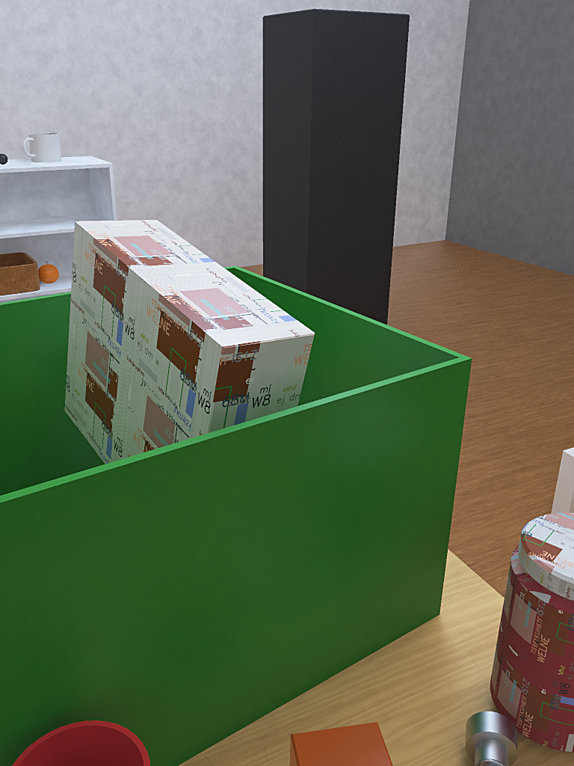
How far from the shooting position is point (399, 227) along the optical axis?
5.052 m

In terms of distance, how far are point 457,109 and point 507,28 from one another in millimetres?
616

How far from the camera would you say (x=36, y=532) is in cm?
32.7

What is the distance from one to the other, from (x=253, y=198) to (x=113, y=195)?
238.7cm

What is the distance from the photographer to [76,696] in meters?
0.374

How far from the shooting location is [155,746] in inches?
16.63

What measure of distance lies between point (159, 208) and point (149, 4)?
1.037 m

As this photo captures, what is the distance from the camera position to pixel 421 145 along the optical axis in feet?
16.076

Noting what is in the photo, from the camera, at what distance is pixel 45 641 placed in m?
0.351

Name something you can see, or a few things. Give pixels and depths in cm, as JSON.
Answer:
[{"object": "box", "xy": [170, 342], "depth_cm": 43.9}]

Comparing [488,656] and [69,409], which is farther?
[69,409]

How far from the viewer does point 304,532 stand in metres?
0.438

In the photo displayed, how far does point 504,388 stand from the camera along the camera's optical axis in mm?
2798

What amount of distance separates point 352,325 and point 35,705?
344 mm

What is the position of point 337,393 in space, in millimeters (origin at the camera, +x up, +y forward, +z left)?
(-9, 602, -43)

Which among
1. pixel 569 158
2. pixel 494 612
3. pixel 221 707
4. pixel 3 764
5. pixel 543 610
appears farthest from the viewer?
pixel 569 158

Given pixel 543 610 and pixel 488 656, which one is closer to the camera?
pixel 543 610

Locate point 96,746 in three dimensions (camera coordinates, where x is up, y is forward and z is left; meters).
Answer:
(-0.187, 0.365, 0.098)
